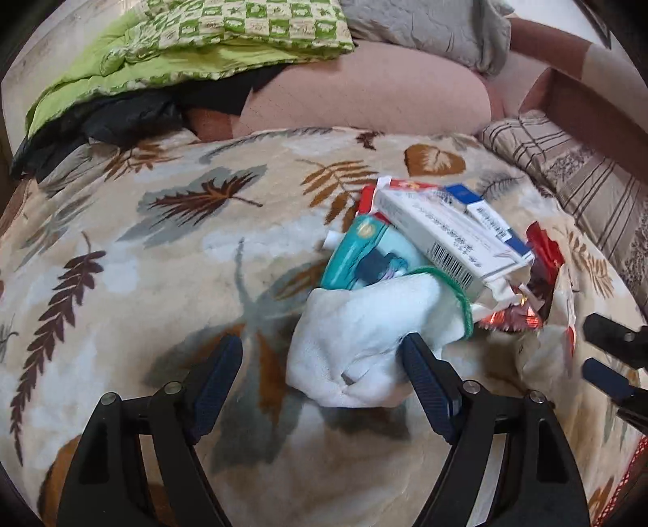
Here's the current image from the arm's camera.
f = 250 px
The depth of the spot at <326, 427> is 10.8 cm.
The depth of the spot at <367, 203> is 21.4 cm.
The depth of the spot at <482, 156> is 38.3 cm.
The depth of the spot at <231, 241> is 18.1 cm.
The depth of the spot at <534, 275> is 19.0 cm.
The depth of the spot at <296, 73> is 33.7 cm.
